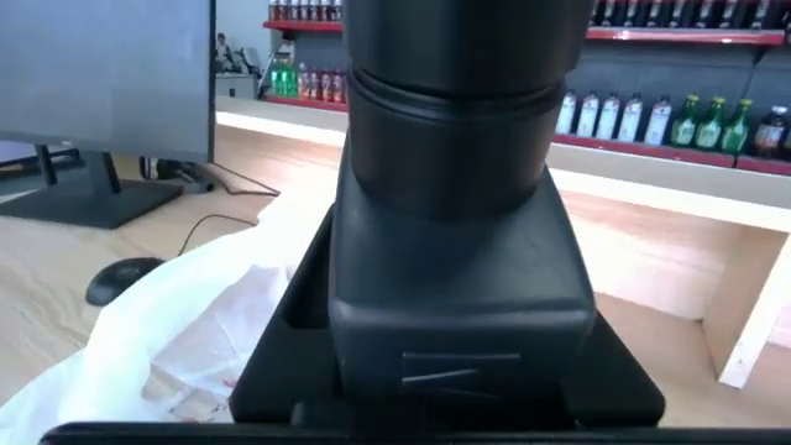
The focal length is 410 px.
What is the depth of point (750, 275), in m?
0.390
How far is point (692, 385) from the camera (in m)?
0.392
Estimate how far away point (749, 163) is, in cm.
140.3
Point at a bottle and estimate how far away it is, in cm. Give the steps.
Position in the image: (734, 134)
Edge pixels: (730, 153), (743, 99)
Apparent span = √((743 - 730)² + (153 - 99)²) = 56 px
Actual span ≈ 20.4 cm
Depth = focal length · actual span / apparent span = 410 · 20.4 / 56 = 149.4 cm
